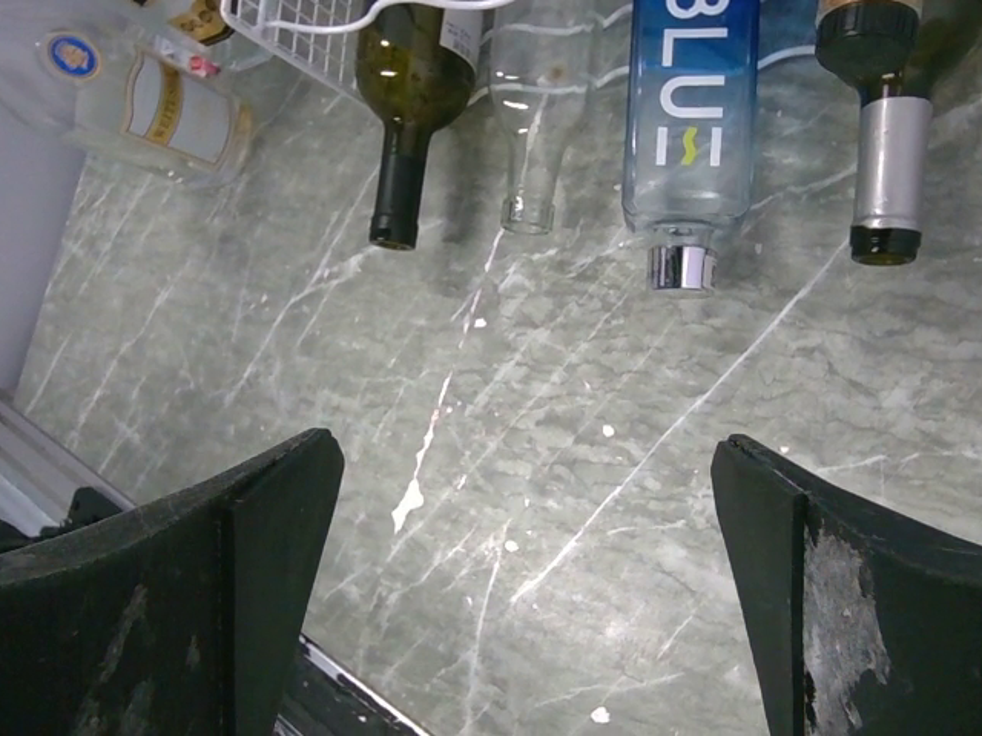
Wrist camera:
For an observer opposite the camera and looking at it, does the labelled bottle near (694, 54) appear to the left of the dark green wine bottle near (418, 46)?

Yes.

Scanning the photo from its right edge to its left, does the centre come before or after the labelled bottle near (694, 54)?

After.

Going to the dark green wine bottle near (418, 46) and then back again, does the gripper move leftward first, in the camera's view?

Yes.

